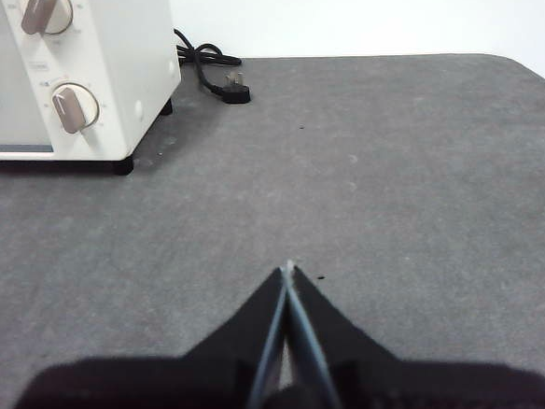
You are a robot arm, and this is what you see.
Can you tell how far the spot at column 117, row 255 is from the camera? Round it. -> The spot at column 117, row 255 sits about 12 inches away.
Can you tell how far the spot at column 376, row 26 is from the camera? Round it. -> The spot at column 376, row 26 sits about 27 inches away.
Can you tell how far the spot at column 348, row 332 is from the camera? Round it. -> The spot at column 348, row 332 sits about 4 inches away.
